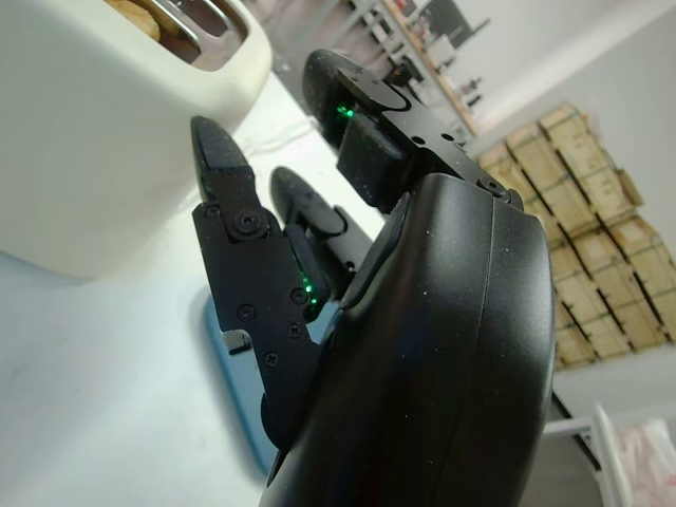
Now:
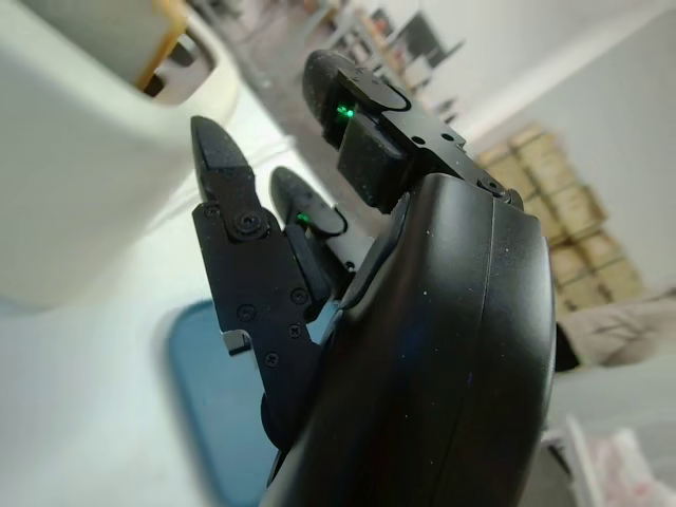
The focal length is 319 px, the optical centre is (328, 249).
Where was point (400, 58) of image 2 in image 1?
[422, 37]
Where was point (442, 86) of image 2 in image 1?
[465, 66]
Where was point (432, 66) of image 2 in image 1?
[455, 46]
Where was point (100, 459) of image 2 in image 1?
[143, 424]
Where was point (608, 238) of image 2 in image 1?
[643, 224]
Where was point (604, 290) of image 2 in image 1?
[639, 278]
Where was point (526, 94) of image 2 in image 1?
[557, 72]
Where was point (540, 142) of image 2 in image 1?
[571, 123]
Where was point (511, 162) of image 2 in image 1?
[542, 142]
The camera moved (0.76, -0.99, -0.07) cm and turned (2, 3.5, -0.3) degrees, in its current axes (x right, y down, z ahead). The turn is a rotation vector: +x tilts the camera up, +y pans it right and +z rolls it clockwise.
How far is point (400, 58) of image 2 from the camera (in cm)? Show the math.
In image 1: (422, 37)
Lens distortion: small
Without the rotation = (422, 37) rotated by (-2, -3.5, 0.3) degrees = (400, 56)
Disparity in y = 56 - 58 = -2 px, too small to triangulate
Depth ~ 278.6 cm
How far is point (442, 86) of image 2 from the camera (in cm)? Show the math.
In image 1: (465, 66)
Lens distortion: small
Without the rotation = (465, 66) rotated by (-2, -3.5, 0.3) degrees = (441, 85)
Disparity in x = 441 - 442 = -1 px, too small to triangulate
Depth ~ 271.7 cm
